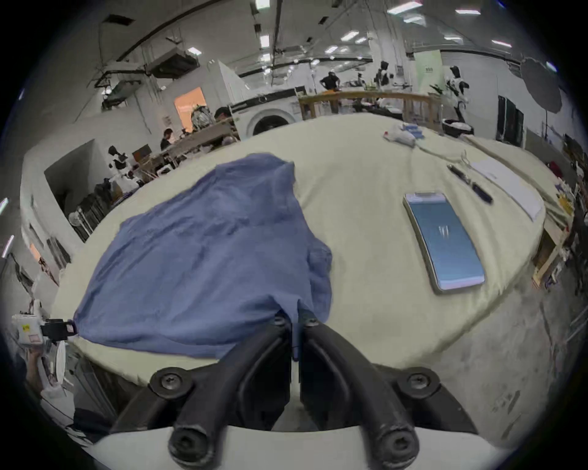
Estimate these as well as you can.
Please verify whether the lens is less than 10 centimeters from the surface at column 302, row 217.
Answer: Nope
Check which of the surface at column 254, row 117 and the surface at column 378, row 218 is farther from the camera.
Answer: The surface at column 254, row 117
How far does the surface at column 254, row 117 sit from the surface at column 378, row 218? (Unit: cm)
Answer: 151.4 centimeters
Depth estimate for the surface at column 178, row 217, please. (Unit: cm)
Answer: 34.6 centimeters
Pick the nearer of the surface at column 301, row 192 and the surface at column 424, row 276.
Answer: The surface at column 424, row 276
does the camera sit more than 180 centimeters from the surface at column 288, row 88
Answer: Nope
